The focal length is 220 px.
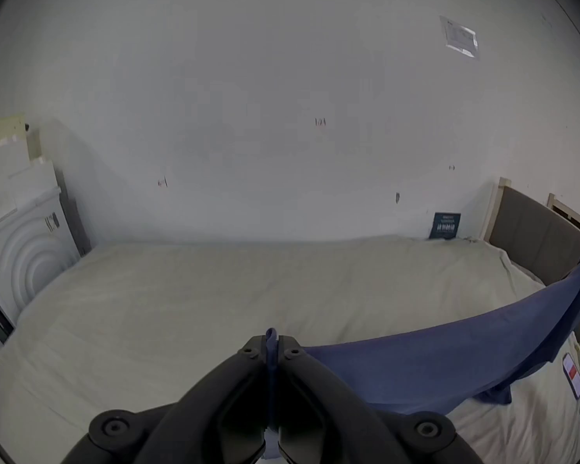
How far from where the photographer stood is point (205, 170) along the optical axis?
801mm

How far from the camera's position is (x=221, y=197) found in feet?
2.786

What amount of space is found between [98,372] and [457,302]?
0.963 meters

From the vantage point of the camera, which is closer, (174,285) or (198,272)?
(174,285)

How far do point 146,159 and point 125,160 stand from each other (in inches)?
4.77

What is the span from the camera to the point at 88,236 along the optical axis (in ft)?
2.970

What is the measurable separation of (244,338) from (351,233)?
64.2cm

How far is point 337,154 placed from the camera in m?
0.788

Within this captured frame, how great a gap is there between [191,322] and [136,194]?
0.691 metres

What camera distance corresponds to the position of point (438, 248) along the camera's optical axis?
808mm

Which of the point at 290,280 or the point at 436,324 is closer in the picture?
the point at 436,324

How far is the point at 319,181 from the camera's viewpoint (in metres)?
0.832

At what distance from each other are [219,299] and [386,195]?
742 millimetres

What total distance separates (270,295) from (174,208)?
59.1 centimetres

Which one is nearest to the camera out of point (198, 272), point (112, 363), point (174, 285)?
point (112, 363)

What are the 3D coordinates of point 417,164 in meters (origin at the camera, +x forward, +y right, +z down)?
(0.802, 0.533, -0.281)

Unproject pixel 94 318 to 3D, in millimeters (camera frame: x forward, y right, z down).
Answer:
(429, -555, 244)

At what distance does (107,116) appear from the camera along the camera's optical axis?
0.657 meters

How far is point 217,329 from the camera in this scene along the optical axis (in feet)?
1.533

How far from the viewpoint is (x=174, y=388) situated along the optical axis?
318mm

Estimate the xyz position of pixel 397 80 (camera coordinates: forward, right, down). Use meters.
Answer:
(0.655, 0.417, -0.576)

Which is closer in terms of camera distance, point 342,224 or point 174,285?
point 174,285

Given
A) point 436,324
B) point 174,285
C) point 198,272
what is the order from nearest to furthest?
1. point 436,324
2. point 174,285
3. point 198,272
